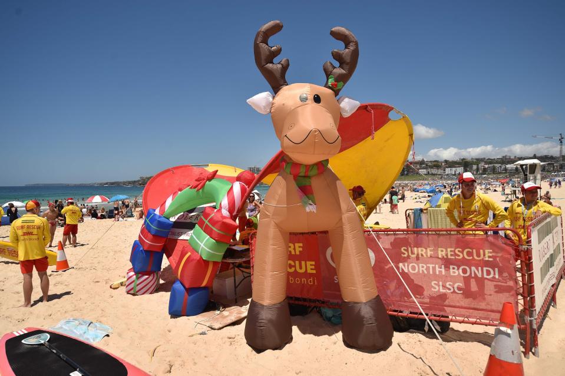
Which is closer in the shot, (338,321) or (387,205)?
(338,321)

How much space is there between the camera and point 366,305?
3.59 m

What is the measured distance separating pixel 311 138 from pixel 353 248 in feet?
4.56

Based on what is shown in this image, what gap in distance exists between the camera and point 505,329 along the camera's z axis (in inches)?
103

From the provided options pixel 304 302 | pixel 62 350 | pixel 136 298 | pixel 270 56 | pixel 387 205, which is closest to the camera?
pixel 62 350

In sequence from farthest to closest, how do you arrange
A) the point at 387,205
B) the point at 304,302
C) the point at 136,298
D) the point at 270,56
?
the point at 387,205 > the point at 136,298 > the point at 304,302 > the point at 270,56

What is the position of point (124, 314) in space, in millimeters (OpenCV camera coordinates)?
(-2593, 2067, 5145)

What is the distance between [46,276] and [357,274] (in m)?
5.61

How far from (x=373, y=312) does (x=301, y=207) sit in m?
1.44

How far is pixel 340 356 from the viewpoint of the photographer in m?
3.56

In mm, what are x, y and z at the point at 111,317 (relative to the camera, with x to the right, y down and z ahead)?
(-2725, 2063, 5016)

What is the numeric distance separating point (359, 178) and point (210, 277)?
10.5ft

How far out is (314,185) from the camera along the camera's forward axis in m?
3.82

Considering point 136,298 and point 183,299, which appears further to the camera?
point 136,298

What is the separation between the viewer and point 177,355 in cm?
381

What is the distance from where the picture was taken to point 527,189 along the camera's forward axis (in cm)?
535

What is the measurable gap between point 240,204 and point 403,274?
263cm

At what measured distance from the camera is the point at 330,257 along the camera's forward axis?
170 inches

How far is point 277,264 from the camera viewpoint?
148 inches

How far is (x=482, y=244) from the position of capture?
3.54 metres

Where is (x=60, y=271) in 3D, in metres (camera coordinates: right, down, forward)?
(-5.50, 2.07, 7.80)

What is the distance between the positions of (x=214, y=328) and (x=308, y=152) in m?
2.83
